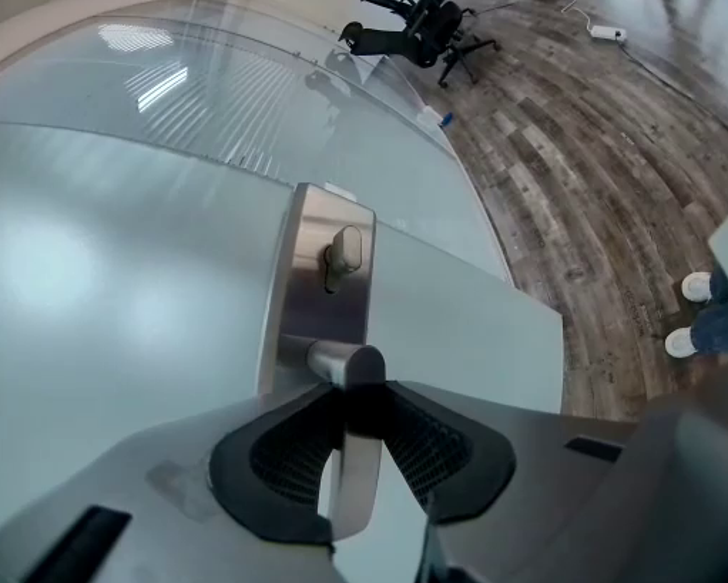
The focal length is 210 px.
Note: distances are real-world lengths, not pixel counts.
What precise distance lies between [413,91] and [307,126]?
224.7 cm

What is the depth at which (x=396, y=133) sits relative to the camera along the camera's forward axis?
0.86m

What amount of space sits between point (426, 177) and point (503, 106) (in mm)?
971

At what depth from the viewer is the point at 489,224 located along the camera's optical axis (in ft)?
3.36

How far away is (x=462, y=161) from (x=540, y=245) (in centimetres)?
81.9

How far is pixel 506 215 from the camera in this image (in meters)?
0.96

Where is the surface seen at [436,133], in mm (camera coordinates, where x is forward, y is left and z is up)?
(1312, -548, 1150)

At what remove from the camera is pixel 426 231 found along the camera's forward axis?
64.8cm

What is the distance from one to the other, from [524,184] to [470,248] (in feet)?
1.83

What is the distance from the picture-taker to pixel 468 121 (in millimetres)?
1229

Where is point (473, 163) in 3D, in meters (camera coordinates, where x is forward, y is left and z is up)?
(1.169, -0.713, 0.810)

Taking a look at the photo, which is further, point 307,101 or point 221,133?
point 307,101

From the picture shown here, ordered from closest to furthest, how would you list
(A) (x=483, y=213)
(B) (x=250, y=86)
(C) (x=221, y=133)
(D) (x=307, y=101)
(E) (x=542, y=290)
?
(C) (x=221, y=133) → (B) (x=250, y=86) → (D) (x=307, y=101) → (E) (x=542, y=290) → (A) (x=483, y=213)

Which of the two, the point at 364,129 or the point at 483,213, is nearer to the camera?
the point at 364,129

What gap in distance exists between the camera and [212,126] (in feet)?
1.06

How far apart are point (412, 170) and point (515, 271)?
65.4 cm

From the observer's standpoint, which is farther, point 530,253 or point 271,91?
point 530,253

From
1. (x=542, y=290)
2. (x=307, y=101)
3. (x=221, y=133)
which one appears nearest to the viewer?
(x=221, y=133)

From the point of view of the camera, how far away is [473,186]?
3.800ft

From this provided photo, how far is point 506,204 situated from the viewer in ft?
3.17

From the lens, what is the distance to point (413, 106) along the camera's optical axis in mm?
1402

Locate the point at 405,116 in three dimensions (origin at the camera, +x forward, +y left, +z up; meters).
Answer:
(1.065, -0.264, 1.058)

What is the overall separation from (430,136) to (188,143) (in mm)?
1388
